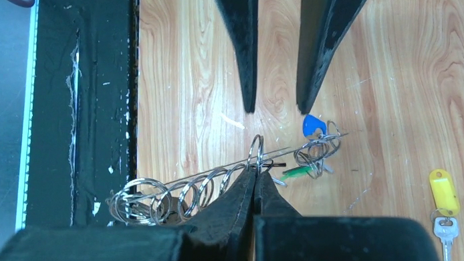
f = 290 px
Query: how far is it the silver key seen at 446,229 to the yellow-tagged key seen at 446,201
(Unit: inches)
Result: My estimate is 1.1 in.
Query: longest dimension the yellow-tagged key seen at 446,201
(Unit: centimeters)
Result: close to 4.8 cm
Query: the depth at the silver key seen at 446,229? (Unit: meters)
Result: About 0.288 m from the camera.
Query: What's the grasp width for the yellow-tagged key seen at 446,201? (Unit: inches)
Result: 0.9 in
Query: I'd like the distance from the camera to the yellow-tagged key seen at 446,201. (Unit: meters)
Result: Approximately 0.291 m.
